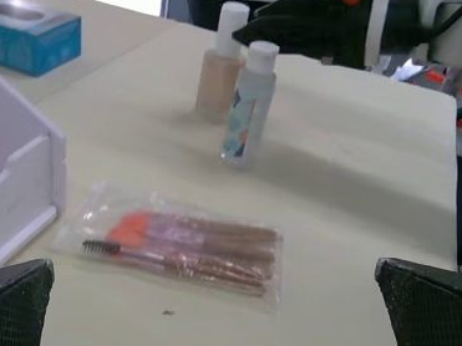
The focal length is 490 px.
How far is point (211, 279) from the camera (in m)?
0.308
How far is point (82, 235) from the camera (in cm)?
33.0
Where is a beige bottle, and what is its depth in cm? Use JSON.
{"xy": [223, 62], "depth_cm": 44.9}
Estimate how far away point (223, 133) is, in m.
0.461
